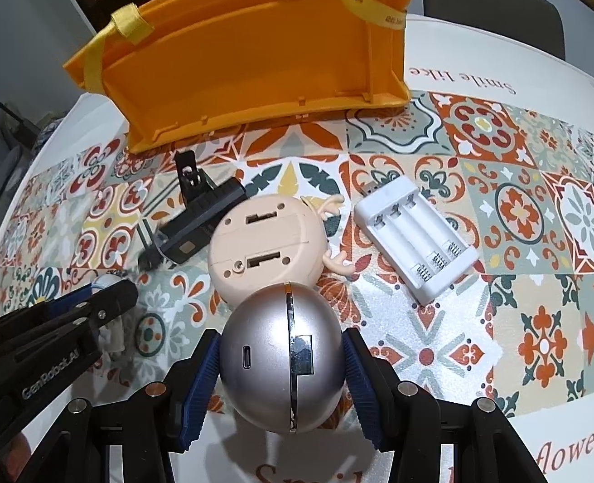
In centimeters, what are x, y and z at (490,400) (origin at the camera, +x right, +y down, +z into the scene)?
(6.4, 4.9, 6.3)

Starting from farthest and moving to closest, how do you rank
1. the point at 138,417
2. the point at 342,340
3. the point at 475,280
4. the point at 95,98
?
the point at 95,98 → the point at 475,280 → the point at 342,340 → the point at 138,417

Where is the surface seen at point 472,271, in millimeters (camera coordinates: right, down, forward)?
(114, 17, 155)

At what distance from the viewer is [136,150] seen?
0.253 m

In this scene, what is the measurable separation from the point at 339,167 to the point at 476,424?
0.621 ft

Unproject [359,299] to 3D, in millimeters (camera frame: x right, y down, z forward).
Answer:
(37, 34, 161)

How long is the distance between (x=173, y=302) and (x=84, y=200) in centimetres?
21.3

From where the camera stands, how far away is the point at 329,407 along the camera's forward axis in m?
0.097

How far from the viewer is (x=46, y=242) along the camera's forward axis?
0.828ft

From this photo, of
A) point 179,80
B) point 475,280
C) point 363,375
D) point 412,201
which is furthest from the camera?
point 179,80

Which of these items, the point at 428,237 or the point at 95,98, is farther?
the point at 95,98

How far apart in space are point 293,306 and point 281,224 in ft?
0.185

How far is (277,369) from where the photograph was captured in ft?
0.306

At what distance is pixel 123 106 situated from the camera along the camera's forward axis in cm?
20.6

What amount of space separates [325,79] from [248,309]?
0.656 feet

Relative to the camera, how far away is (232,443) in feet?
0.430

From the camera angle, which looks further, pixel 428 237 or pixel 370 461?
pixel 428 237

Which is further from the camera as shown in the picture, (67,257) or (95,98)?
(95,98)

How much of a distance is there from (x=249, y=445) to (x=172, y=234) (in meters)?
0.142

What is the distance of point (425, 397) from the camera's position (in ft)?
0.228

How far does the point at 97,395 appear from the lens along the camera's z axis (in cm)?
15.5

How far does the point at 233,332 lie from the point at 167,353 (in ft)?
0.311

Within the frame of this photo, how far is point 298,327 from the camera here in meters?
0.101
